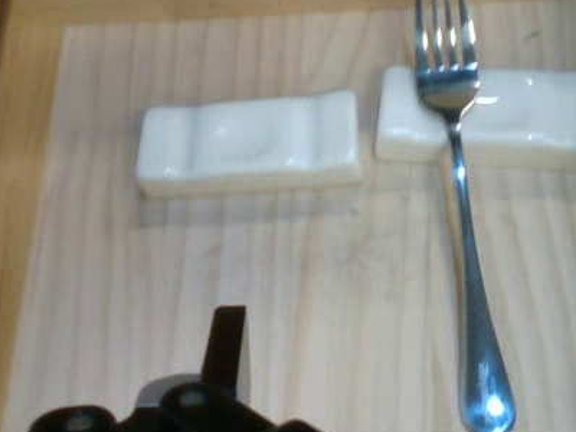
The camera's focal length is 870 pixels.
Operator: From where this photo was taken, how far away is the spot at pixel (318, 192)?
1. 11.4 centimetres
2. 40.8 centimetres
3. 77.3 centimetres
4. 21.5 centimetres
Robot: 2
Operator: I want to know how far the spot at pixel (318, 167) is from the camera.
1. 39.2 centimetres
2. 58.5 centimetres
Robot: 1
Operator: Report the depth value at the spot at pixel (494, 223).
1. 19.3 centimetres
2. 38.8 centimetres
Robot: 2
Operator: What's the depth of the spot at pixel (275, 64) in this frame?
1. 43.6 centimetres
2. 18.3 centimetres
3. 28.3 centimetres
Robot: 1
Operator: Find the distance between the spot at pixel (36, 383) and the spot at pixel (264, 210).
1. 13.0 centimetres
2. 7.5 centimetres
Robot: 1
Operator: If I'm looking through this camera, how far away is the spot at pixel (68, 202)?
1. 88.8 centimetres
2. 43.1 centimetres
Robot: 2
